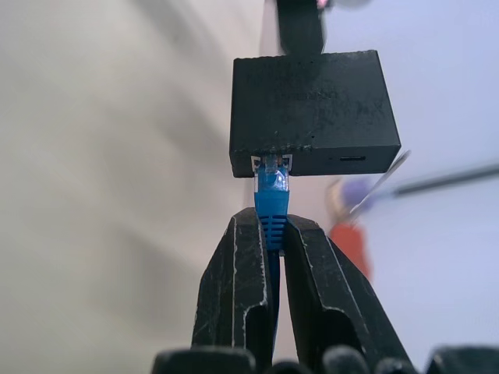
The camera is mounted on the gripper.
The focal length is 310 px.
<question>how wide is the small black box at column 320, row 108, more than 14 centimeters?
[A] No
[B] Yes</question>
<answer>A</answer>
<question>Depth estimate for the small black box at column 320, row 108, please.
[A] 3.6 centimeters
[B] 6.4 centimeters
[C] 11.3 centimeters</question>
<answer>C</answer>
